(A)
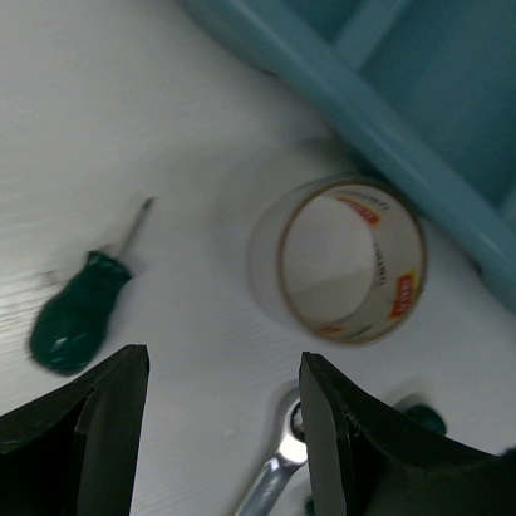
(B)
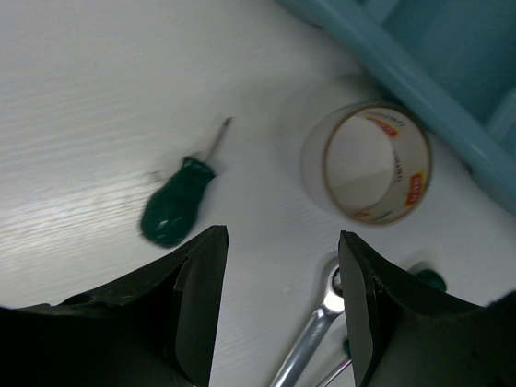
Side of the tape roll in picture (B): right.
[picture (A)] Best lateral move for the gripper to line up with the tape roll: right.
